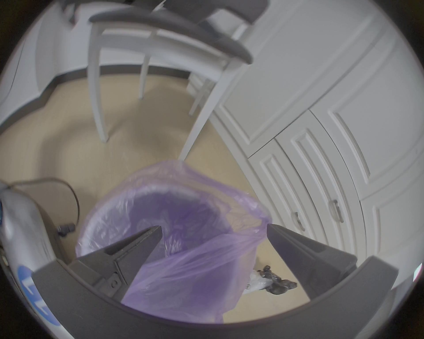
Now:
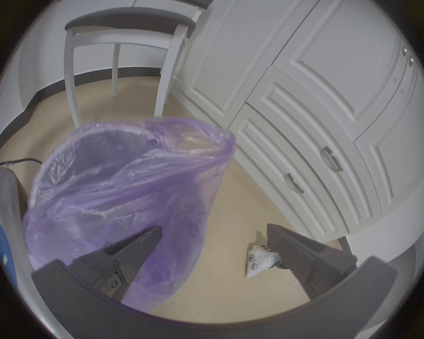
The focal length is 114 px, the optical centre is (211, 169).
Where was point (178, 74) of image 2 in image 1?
[208, 86]
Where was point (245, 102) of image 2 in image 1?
[273, 138]
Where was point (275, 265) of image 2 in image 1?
[265, 288]
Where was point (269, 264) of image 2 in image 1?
[260, 287]
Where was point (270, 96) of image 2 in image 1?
[300, 140]
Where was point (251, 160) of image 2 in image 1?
[266, 191]
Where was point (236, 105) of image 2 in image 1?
[264, 138]
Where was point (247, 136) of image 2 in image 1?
[267, 170]
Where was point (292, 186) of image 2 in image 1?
[296, 223]
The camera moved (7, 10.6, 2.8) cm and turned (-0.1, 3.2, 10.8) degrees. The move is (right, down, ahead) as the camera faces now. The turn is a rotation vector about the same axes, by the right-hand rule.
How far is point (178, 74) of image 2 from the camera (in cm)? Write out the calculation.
Match in image 1: (208, 86)
Lens distortion: too large to triangulate
Depth by eye: about 61.4 cm
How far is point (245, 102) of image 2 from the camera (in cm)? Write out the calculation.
Match in image 1: (273, 138)
Lens distortion: too large to triangulate
Depth by eye: about 43.8 cm
